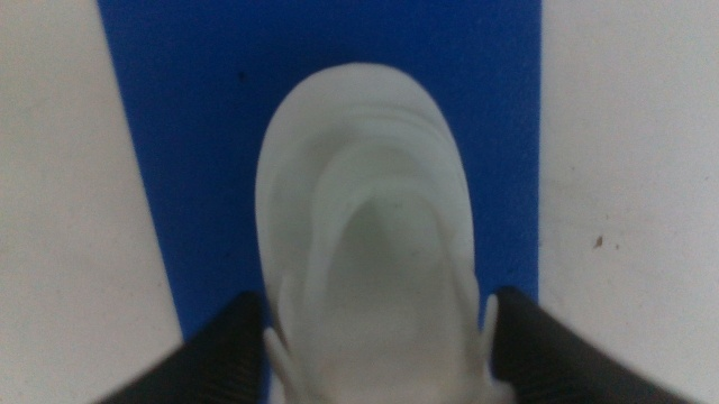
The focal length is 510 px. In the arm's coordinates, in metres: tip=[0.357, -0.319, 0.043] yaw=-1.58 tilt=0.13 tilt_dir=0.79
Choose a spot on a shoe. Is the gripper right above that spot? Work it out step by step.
Shoe: at (371, 213)
Spot straight below the gripper: (381, 323)
Offset right in the picture ≈ -0.002 m
Offset up in the picture ≈ 0.025 m
Picture right, in the arm's axes = (cos(yaw), sin(yaw)) = (cos(-1.58), sin(-1.58)) = (-0.009, -1.000)
Picture up, in the arm's axes = (-sin(yaw), cos(yaw)) = (1.000, -0.009)
Move = offset right × picture right + offset up × picture up = -0.002 × (-0.009, -1.000) + 0.025 × (1.000, -0.009) = (0.025, 0.002) m
Goal = tip + move = (0.357, -0.319) + (0.025, 0.002) = (0.382, -0.317) m
Distance to move = √(0.025² + 0.002²) = 0.025 m
Lined up (within 0.02 m)? 0.025 ≥ 0.02, so no
